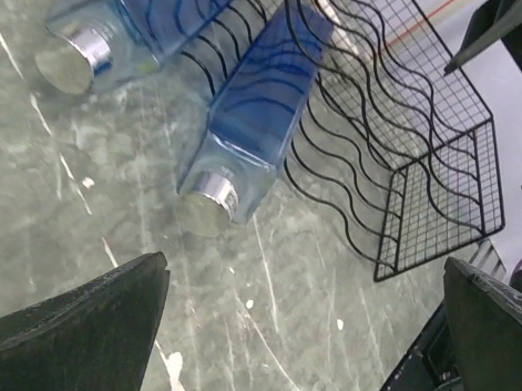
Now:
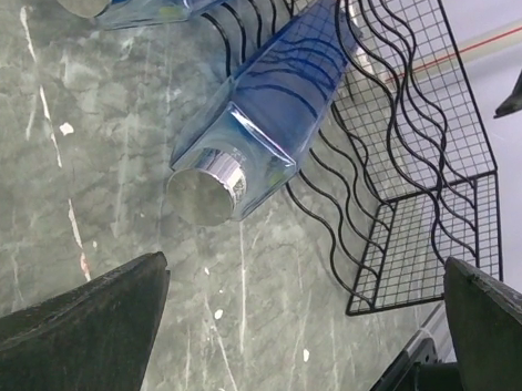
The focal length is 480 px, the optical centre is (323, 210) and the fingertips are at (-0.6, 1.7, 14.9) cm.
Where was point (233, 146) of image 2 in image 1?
[220, 166]
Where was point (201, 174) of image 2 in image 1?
[199, 195]
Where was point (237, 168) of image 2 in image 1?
[226, 184]
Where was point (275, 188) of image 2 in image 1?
[271, 189]
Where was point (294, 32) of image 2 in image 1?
[271, 36]
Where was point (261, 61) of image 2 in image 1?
[240, 75]
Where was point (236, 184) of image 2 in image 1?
[227, 197]
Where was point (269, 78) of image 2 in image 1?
[248, 92]
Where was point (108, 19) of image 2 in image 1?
[99, 84]
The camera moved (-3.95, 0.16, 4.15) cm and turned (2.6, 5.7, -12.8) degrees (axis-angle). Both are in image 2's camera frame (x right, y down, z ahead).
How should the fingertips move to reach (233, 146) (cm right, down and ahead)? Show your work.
In image 1: (220, 166)
Lens distortion: small
Without the rotation = (220, 166) rotated by (-2.6, -5.7, 12.8) degrees = (180, 159)
Shift in x = 180 − 233 = -53 px
Pixels from centre = 180 − 323 = -143 px
Depth = (focal length × move right − pixels from centre × move ahead) ÷ shift = (480 × (-3.95) − (-143) × 4.15) ÷ (-53) = (-1896 − (-593.45)) ÷ (-53) = -1302.55 ÷ (-53) = 24.6 cm
Right of the camera = (x − centre x) × depth ÷ focal length = (233 − 323) × 24.6 ÷ 480 = -4.6 cm
Down from the camera = (y − centre y) × depth ÷ focal length = (146 − 210) × 24.6 ÷ 480 = -3.3 cm
From the fingertips = (right, down, depth) − fingertips = (-4.6, -3.3, 24.6) − (-0.6, 1.7, 14.9) = (-4.0, -5.0, 9.7) cm
Between the fingers? no
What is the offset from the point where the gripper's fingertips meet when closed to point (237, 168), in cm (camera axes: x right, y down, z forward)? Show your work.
In image 1: (226, 184)
Lens distortion: small
Without the rotation = (226, 184) rotated by (-2.6, -5.7, 12.8) degrees = (182, 179)
Shift in x = 182 − 237 = -55 px
Pixels from centre = 182 − 323 = -141 px
Depth = (focal length × move right − pixels from centre × move ahead) ÷ shift = (480 × (-3.95) − (-141) × 4.15) ÷ (-55) = (-1896 − (-585.15)) ÷ (-55) = -1310.85 ÷ (-55) = 23.8 cm
Right of the camera = (x − centre x) × depth ÷ focal length = (237 − 323) × 23.8 ÷ 480 = -4.3 cm
Down from the camera = (y − centre y) × depth ÷ focal length = (168 − 210) × 23.8 ÷ 480 = -2.1 cm
From the fingertips = (right, down, depth) − fingertips = (-4.3, -2.1, 23.8) − (-0.6, 1.7, 14.9) = (-3.7, -3.8, 8.9) cm
Between the fingers? no
